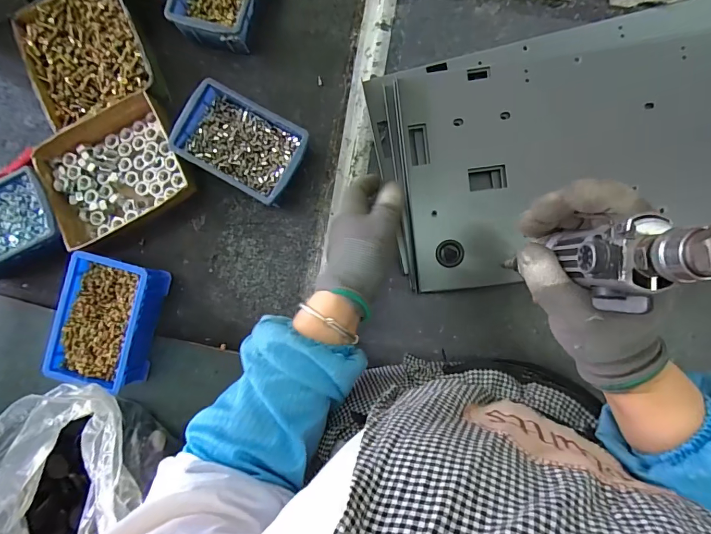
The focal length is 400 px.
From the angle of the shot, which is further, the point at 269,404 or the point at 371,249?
the point at 371,249

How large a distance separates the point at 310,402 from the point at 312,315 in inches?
2.84

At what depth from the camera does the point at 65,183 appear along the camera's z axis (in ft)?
1.612

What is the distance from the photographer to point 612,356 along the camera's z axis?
26.2 centimetres

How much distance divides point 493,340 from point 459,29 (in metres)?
0.382

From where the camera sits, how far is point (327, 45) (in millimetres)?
510

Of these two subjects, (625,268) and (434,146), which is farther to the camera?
(434,146)

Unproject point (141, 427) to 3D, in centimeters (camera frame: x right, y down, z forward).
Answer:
(-25.1, 18.7, 46.6)

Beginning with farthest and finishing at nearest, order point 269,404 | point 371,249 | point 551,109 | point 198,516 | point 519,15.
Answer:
point 519,15 > point 551,109 > point 371,249 > point 269,404 > point 198,516

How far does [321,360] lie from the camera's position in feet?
1.048

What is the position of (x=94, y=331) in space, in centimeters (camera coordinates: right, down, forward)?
(-29.8, 7.3, 45.5)

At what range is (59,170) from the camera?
0.496 meters

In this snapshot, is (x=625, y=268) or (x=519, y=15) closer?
(x=625, y=268)

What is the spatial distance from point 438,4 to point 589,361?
18.12 inches

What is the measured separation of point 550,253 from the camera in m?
0.260

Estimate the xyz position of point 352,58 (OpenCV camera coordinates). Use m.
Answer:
(-0.004, -0.265, 0.508)

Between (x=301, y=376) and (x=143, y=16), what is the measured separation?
0.518 m

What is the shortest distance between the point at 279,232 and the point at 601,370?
1.192ft

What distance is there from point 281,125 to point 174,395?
1.152ft

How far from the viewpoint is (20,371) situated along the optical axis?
1.774ft

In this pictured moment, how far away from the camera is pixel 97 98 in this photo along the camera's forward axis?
50.4cm

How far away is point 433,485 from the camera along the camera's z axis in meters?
0.183

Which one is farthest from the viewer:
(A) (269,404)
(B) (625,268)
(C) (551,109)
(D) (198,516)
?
(C) (551,109)
